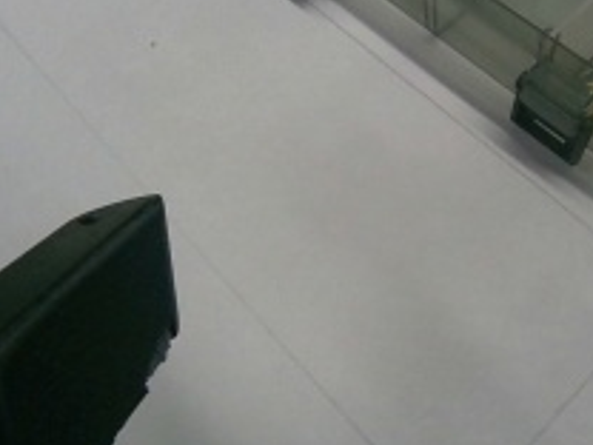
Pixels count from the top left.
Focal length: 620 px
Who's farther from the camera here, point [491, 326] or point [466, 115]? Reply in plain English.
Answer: Between point [491, 326] and point [466, 115], the more distant from the lens is point [466, 115].
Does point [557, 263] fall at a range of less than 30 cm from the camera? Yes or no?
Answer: yes
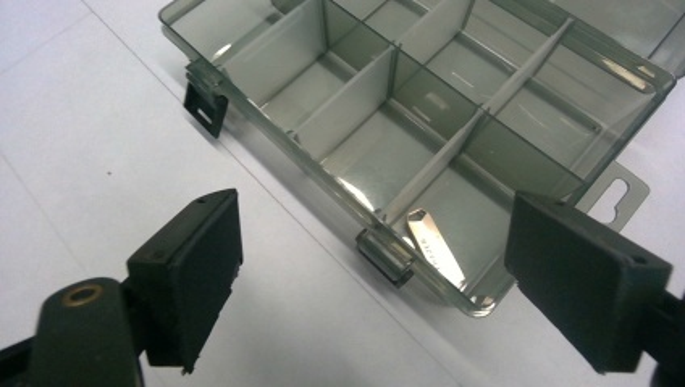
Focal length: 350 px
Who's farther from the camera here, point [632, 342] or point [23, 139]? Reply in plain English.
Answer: Between point [632, 342] and point [23, 139], the more distant from the lens is point [23, 139].
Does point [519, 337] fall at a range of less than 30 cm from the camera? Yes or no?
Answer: yes
